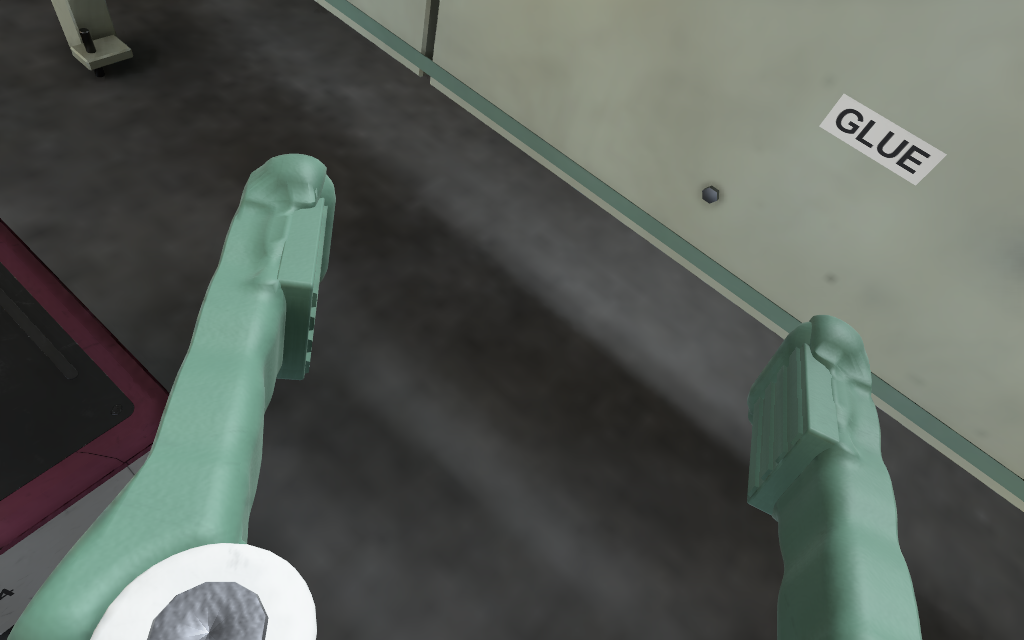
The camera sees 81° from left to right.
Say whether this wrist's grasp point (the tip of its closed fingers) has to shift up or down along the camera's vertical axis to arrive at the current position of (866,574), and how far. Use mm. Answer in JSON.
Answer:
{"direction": "down", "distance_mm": 41}

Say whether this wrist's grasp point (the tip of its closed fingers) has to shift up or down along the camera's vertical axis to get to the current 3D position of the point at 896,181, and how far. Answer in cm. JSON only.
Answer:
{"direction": "up", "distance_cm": 8.2}

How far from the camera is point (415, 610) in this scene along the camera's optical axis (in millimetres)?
729

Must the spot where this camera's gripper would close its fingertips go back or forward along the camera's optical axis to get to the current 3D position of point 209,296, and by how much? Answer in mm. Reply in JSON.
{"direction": "back", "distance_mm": 47}

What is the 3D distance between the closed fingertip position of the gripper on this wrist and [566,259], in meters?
0.997

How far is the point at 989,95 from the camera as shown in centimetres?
33.2

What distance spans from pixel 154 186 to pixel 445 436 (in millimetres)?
659

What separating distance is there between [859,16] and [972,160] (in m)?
0.108

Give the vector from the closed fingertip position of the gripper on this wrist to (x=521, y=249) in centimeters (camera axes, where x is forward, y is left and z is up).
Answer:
(97.7, -0.7, 12.4)

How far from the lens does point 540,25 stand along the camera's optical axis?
486mm

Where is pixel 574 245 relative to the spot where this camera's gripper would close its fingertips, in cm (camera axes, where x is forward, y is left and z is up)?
(101.3, -11.0, 13.6)

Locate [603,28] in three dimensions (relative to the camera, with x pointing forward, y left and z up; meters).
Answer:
(0.453, -0.069, 0.221)

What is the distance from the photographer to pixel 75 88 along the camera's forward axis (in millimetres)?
1101

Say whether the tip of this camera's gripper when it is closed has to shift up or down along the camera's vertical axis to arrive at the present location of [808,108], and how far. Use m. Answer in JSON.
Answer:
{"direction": "up", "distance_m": 0.132}

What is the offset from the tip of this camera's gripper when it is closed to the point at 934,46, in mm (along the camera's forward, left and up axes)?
(200, -226, 146)

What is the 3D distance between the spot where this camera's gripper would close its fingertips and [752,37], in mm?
345

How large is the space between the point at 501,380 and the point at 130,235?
0.629 meters

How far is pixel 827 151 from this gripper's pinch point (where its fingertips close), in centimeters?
35.0

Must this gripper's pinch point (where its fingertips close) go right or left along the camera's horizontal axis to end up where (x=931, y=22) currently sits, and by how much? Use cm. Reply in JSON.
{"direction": "right", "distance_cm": 22.1}

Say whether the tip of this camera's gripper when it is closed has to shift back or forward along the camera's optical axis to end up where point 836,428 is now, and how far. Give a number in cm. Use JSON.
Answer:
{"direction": "back", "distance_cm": 3.1}
